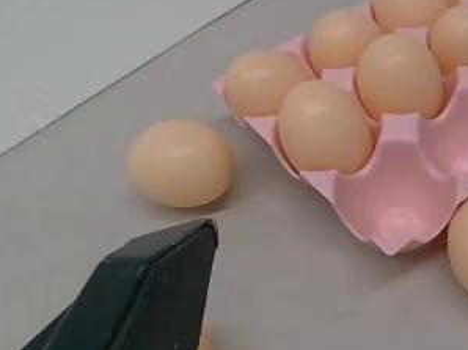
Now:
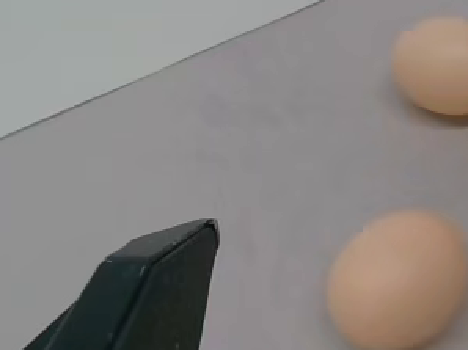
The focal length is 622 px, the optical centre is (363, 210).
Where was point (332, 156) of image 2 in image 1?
[87, 269]
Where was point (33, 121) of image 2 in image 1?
out of view
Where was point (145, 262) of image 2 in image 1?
on the gripper
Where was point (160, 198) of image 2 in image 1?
out of view
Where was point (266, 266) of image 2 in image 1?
out of view
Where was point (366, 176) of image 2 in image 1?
hidden
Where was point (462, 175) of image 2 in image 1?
hidden
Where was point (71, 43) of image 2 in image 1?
out of view
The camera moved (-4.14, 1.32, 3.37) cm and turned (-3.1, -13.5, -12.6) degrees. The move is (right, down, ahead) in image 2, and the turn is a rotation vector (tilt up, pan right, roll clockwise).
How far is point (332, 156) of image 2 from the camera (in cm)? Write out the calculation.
Match in image 1: (87, 269)
Lens distortion: small
Without the rotation = (87, 269) rotated by (3.1, 13.5, 12.6) degrees = (246, 191)
Shift in x = 246 − 332 = -86 px
Pixels from centre = 246 − 363 = -117 px
Depth = (focal length × move right − pixels from centre × move ahead) / shift = (622 × (-4.14) − (-117) × 3.37) / (-86) = (-2575.08 − (-394.29)) / (-86) = -2180.79 / (-86) = 25.4 cm
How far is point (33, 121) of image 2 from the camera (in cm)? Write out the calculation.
Match in image 1: out of view, so can't triangulate
Depth by eye ≈ 27.6 cm
